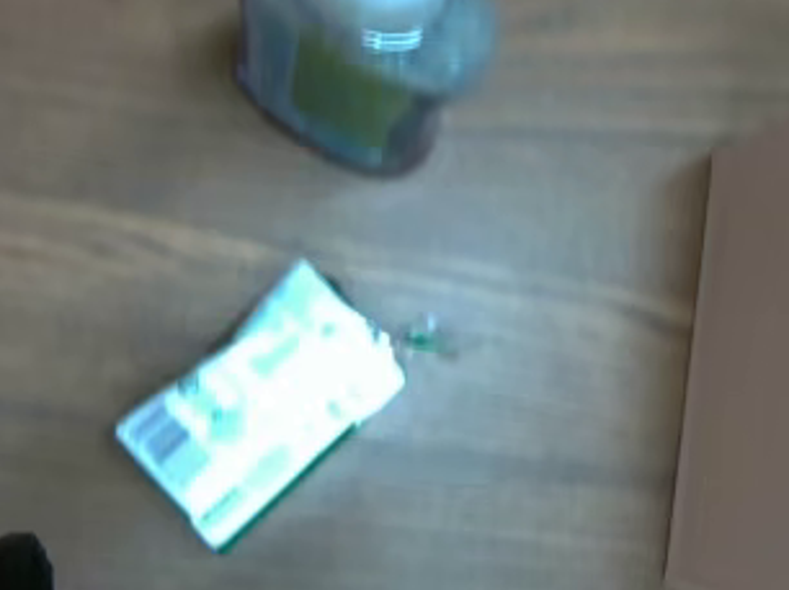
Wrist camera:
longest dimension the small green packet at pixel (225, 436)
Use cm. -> 8.6cm
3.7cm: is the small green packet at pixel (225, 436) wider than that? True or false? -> true
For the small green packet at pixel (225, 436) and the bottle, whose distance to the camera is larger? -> the small green packet
